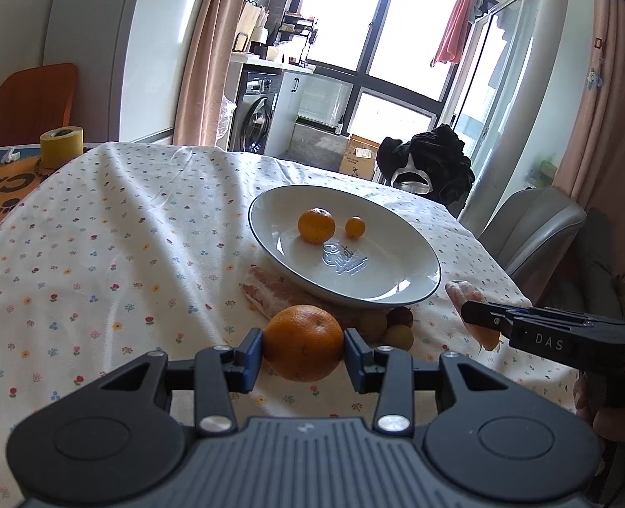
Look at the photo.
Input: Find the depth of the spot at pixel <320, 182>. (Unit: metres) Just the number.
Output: 0.510
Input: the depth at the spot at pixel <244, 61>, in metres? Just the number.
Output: 1.340
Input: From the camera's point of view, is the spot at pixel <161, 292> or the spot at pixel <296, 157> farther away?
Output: spot at pixel <296, 157>
